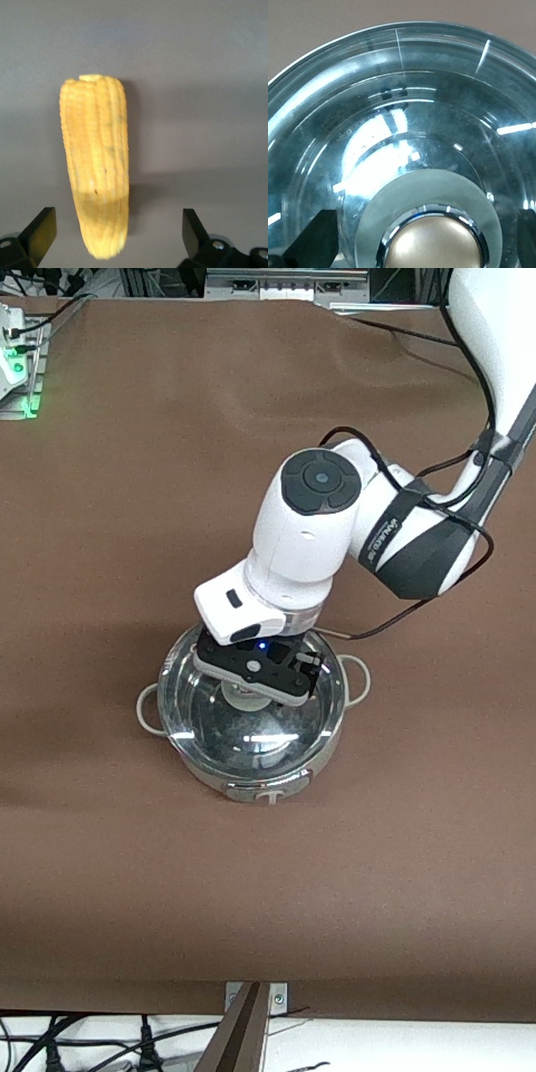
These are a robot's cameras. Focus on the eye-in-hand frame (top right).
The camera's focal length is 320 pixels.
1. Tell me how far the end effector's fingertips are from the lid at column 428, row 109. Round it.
The Euclidean distance from the gripper fingertips to the lid at column 428, row 109 is 7 centimetres.
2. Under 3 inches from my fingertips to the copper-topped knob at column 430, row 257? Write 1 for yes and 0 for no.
1
